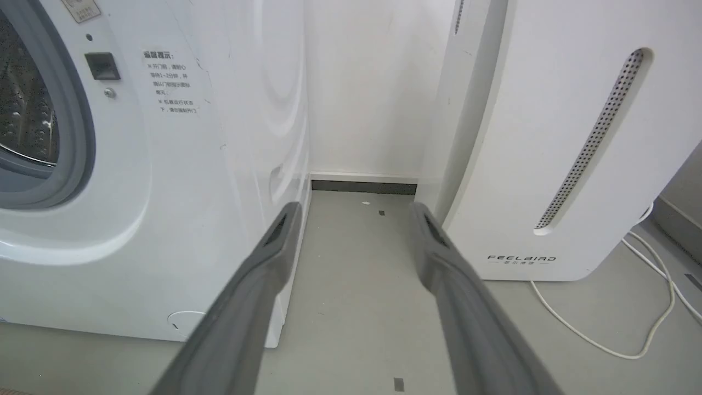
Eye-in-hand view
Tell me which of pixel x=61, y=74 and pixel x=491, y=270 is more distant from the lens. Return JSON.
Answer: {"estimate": "pixel x=491, y=270"}
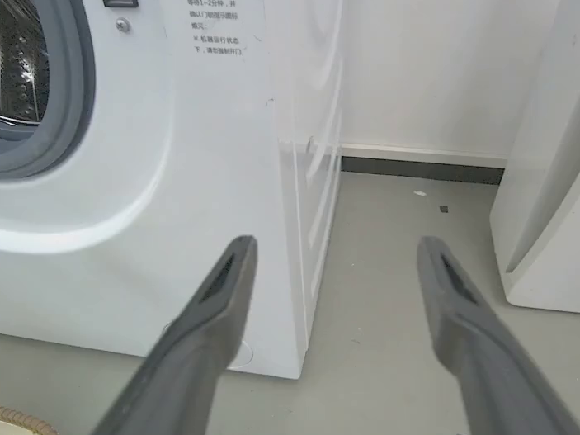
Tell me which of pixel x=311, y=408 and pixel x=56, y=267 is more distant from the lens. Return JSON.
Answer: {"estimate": "pixel x=311, y=408"}
